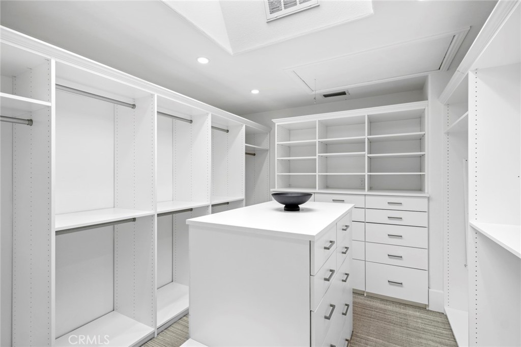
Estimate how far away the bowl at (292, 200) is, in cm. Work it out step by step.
Edge pixels: (271, 194), (312, 194)
Real size ≈ 31.1 cm
Size in the image = 312 − 271 = 41 px
Focal length ≈ 230 px
Distance from the camera = focal length × real size / size in the image = 230 × 31.1 / 41 = 174.5 cm
